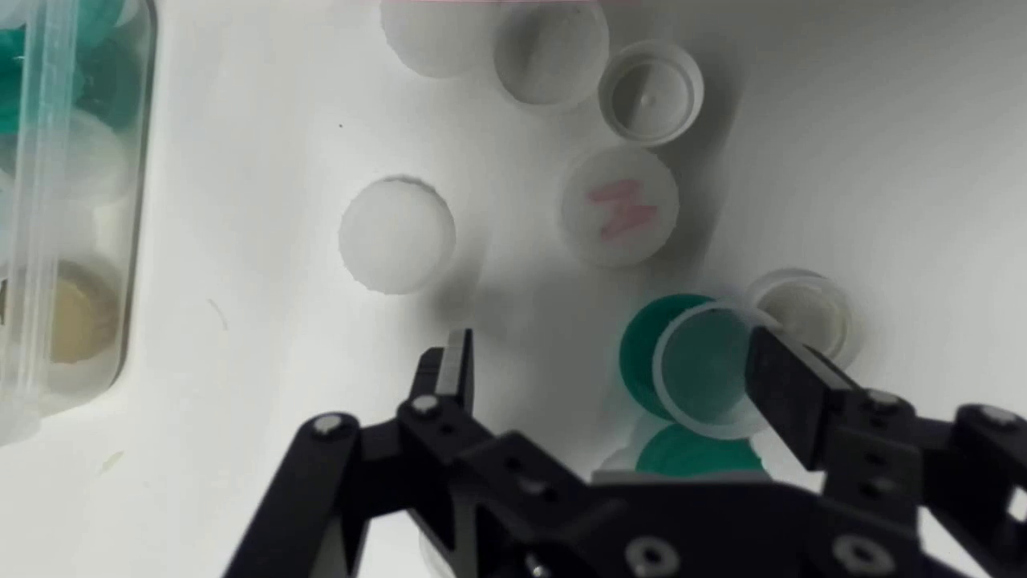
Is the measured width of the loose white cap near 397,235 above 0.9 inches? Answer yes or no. Yes.
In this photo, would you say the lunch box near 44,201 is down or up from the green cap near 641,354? Up.
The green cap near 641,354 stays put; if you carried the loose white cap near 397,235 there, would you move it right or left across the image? Right.
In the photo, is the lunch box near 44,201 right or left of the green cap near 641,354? Left.
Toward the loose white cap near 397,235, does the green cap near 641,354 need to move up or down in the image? Up.
